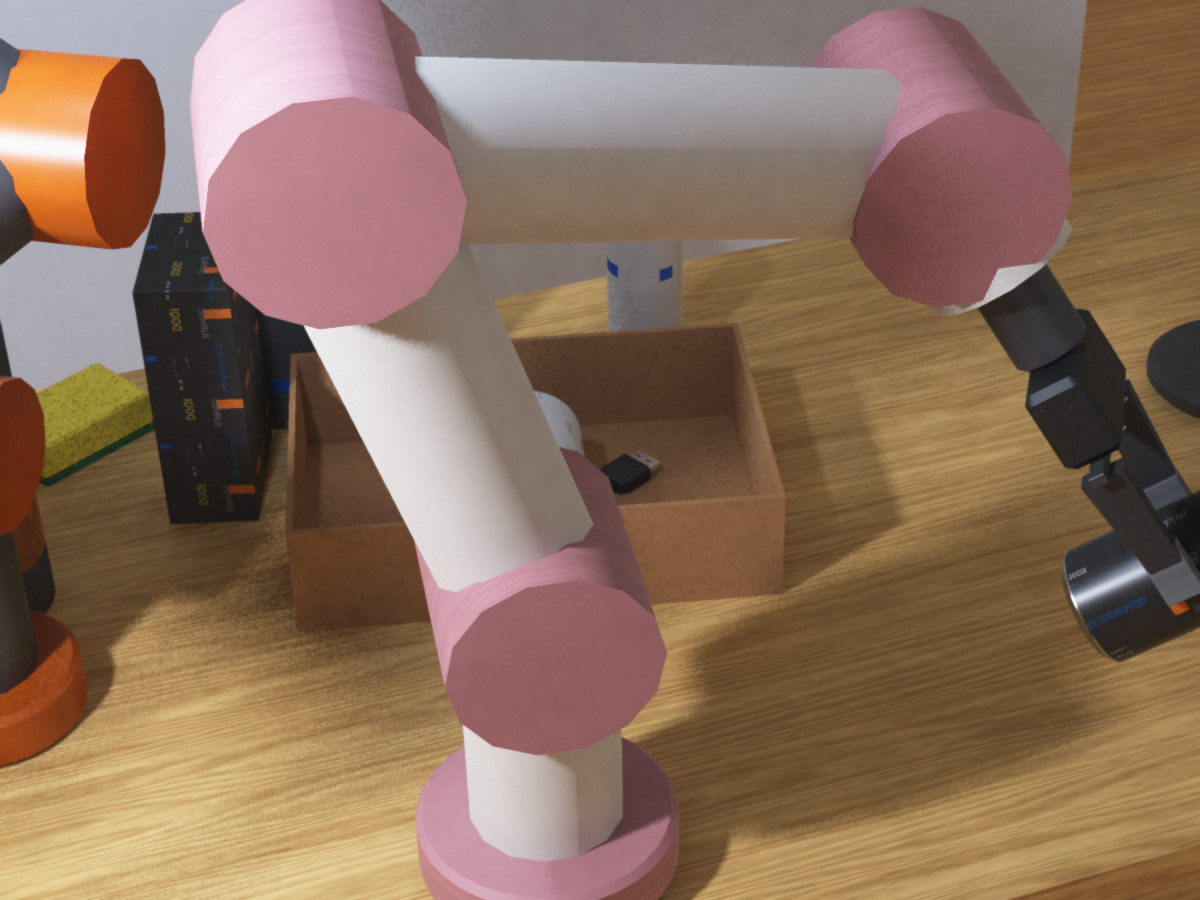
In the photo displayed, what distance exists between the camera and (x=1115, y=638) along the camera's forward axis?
3.948ft

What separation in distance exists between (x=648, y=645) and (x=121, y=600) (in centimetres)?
46.5

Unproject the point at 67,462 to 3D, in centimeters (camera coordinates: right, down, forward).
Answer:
(-35.7, 0.8, 153.4)

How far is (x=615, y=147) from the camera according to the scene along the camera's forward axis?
100.3 cm

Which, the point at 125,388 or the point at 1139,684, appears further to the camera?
the point at 125,388

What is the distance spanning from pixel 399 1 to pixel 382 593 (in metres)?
0.639

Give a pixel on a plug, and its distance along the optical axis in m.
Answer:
[630, 471], 1.505 m

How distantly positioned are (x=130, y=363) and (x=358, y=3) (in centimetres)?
100.4

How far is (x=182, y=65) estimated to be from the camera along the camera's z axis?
71.32 inches

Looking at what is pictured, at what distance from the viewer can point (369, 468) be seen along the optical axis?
5.036 feet

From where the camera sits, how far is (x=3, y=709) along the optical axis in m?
1.295

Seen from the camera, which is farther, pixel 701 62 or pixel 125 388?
pixel 701 62

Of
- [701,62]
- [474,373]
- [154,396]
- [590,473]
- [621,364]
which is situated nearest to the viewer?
[474,373]

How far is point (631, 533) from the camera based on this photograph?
54.37 inches

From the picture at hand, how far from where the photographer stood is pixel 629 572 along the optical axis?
1099 millimetres

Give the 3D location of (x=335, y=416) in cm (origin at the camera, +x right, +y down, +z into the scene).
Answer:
(-17.9, -2.3, 154.7)

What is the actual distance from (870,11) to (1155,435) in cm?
85.9

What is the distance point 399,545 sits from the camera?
4.494 ft

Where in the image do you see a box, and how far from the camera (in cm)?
(201,377), 142.8 cm
